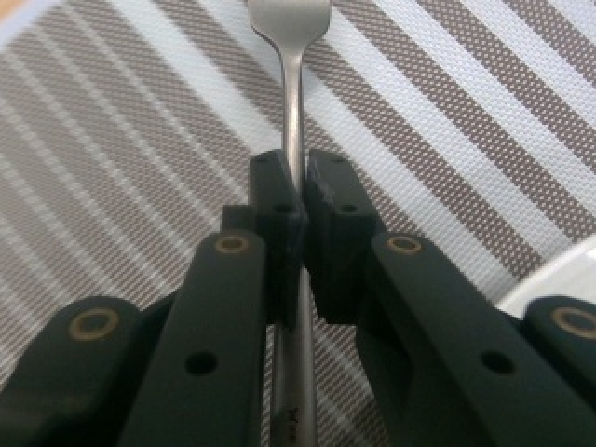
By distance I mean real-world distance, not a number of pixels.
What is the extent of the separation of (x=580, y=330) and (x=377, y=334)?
3.2cm

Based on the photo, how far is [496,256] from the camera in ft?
0.444

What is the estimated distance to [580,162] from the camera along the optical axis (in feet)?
0.466

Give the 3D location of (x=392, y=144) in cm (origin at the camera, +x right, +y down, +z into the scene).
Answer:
(3.1, -2.6, 13.7)

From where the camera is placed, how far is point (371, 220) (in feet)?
0.279

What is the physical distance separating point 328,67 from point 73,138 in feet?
0.289

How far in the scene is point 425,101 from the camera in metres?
0.140

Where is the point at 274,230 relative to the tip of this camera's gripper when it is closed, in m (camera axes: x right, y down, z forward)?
(-0.002, 0.006, -0.022)

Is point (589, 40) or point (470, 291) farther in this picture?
point (589, 40)

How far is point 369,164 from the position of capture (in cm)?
13.5

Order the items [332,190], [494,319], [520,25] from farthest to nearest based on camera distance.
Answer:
1. [520,25]
2. [332,190]
3. [494,319]

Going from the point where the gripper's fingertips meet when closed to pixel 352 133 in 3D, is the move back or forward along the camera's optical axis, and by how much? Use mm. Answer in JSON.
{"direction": "forward", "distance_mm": 28}

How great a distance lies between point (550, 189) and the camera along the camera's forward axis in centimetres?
14.0

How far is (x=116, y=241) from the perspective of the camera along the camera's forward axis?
12.4 centimetres

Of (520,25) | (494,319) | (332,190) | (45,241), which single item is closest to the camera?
(494,319)

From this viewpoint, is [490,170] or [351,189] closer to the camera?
[351,189]

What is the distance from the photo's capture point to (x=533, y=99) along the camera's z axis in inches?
5.65

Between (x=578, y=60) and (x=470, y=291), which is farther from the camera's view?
(x=578, y=60)

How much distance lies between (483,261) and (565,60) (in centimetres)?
7.7

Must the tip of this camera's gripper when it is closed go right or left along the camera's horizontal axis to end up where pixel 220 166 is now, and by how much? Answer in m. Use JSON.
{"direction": "left", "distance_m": 0.022}

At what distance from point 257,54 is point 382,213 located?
6.8 cm

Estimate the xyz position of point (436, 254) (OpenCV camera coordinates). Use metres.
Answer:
(0.026, 0.006, 0.080)

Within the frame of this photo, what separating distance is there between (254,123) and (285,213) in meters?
0.058

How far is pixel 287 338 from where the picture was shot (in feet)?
0.302

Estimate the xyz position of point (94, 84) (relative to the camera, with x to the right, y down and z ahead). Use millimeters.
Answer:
(-68, -46, 130)

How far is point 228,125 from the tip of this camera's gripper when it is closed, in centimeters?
4.2

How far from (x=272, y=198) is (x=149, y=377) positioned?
1.91 inches
